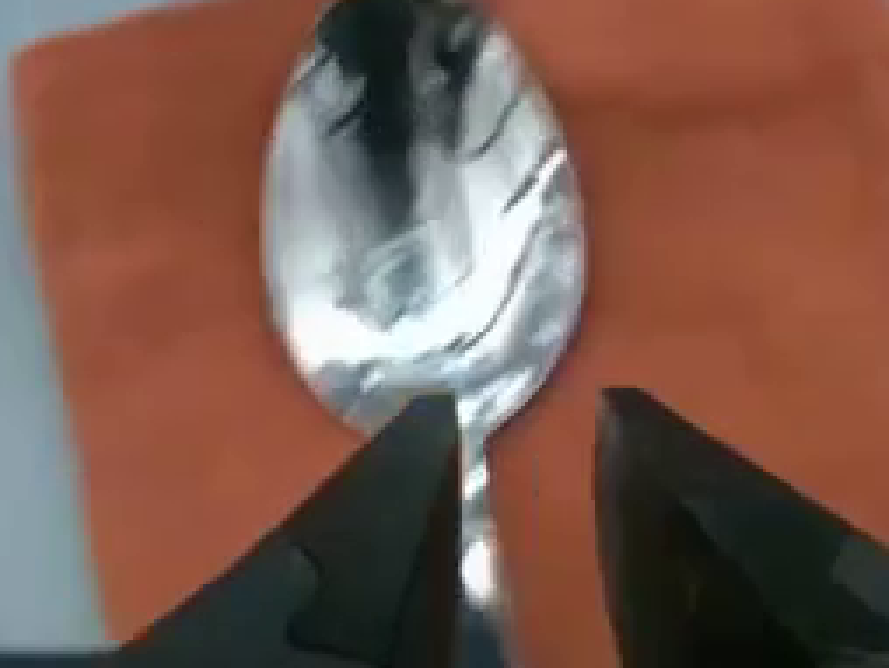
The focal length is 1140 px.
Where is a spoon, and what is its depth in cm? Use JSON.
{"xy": [421, 236], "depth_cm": 14.6}
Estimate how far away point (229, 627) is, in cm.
6.2
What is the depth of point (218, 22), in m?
0.165
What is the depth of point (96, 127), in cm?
15.9
